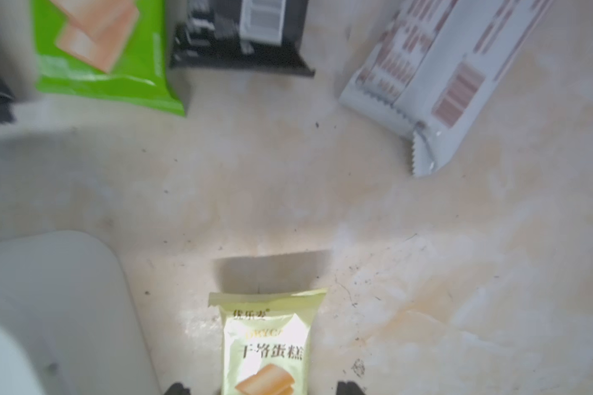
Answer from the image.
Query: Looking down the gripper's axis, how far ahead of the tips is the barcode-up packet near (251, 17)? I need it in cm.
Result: It's 5.1 centimetres.
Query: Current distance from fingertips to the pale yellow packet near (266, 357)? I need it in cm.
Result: It measures 4.0 centimetres.
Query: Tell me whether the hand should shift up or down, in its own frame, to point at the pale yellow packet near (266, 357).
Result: Shift down.
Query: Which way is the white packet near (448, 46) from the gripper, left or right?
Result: Right!
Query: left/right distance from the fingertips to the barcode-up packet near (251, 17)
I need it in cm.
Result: That's 0.6 centimetres to the left.
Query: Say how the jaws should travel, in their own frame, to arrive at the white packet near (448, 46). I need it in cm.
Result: You'd move 6.7 centimetres to the right, 9.5 centimetres up and 5.8 centimetres forward.
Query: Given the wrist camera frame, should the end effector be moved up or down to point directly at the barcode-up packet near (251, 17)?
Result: Direction: up.
